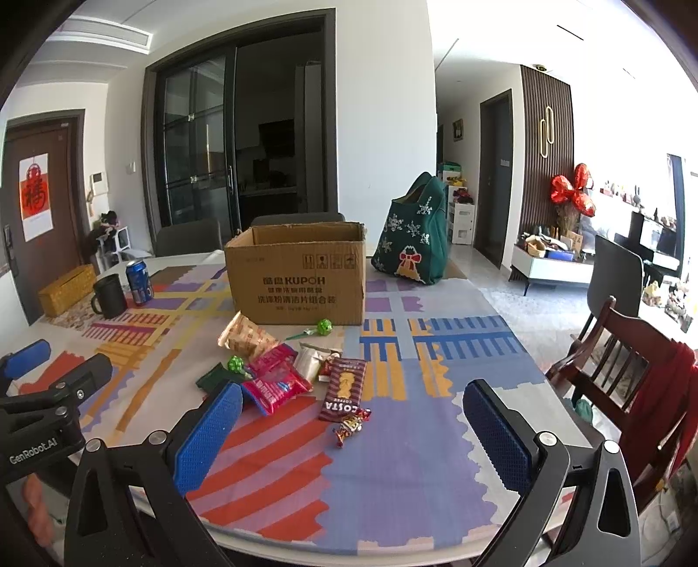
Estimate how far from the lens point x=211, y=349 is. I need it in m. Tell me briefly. 0.40 metres from the camera.
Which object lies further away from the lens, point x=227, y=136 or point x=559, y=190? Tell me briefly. point x=559, y=190
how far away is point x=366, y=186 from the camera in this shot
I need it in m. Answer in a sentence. That's 1.51 metres.
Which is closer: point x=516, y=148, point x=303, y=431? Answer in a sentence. Point x=303, y=431 is closer to the camera.
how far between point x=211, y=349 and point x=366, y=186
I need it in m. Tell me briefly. approx 1.39 metres
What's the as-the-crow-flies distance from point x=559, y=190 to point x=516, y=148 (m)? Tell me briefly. ~0.59 metres
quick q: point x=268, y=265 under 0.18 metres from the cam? no
